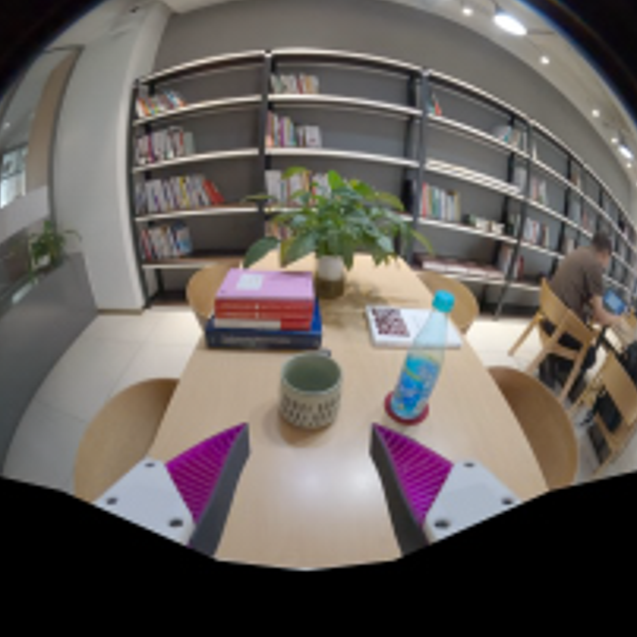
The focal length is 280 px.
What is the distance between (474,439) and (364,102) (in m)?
1.90

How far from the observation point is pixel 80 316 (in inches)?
68.49

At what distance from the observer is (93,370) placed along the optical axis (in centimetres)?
142.0

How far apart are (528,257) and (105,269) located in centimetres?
410.2

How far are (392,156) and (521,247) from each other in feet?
5.39

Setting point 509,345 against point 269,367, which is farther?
point 509,345

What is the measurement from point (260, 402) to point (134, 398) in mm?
298

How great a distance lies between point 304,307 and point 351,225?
0.768 feet

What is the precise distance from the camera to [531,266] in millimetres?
2290

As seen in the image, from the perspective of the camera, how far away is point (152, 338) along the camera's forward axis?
5.900 ft

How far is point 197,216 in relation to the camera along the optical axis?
2020mm

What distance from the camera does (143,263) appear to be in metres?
1.94

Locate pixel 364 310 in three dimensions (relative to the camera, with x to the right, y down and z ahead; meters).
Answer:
(0.129, -0.023, 0.771)

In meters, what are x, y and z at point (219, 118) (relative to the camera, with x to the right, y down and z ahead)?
(-0.743, -1.548, 1.591)

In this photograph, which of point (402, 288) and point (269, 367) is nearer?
point (269, 367)

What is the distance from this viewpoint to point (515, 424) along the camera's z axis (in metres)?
0.42

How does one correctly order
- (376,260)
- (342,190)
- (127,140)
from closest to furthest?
(342,190) < (376,260) < (127,140)

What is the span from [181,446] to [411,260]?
213.1 cm

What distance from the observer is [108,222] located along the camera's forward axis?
160.5 cm

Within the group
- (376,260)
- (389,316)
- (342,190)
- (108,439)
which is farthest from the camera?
(376,260)

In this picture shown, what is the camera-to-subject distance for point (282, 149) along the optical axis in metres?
1.56

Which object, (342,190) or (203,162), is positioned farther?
(203,162)

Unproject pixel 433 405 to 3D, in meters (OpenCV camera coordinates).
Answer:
(0.222, 0.165, 0.478)
